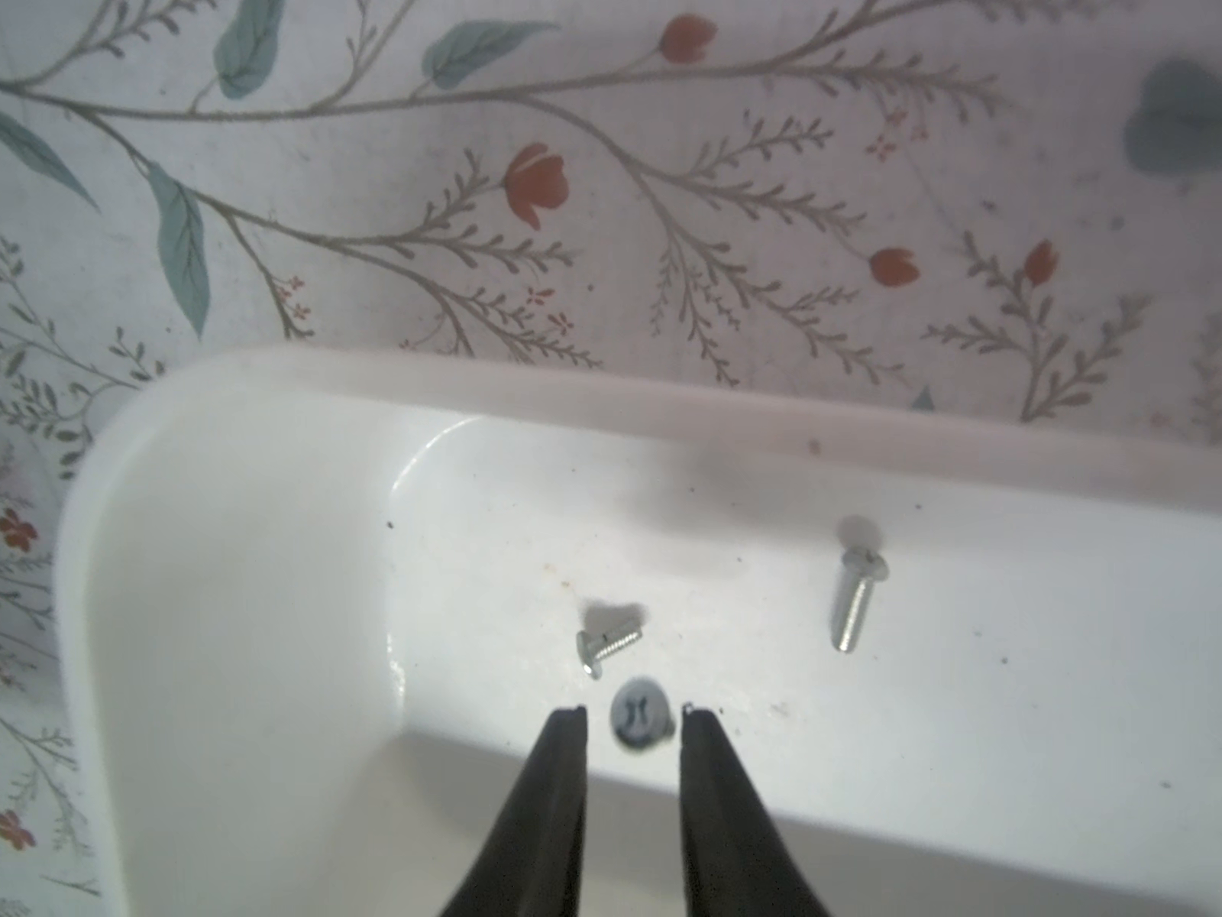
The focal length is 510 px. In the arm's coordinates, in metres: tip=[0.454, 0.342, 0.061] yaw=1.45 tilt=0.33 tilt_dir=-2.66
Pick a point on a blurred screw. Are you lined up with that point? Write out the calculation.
Blurred screw: at (642, 724)
Spot straight below the gripper: (662, 631)
Error right in the picture ≈ -0.005 m
Error up in the picture ≈ -0.028 m
Picture right, in the arm's axes = (cos(yaw), sin(yaw)) = (cos(1.45), sin(1.45)) = (0.121, 0.993)
Picture up, in the arm's axes = (-sin(yaw), cos(yaw)) = (-0.993, 0.121)
Move = error right × picture right + error up × picture up = -0.005 × (0.121, 0.993) + (-0.028) × (-0.993, 0.121) = (0.027, -0.008) m
Target = tip + move = (0.454, 0.342) + (0.027, -0.008) = (0.481, 0.334) m
Length of the move = √(0.027² + (-0.008)²) = 0.028 m
Lined up (within 0.02 m)? 0.028 ≥ 0.02, so no
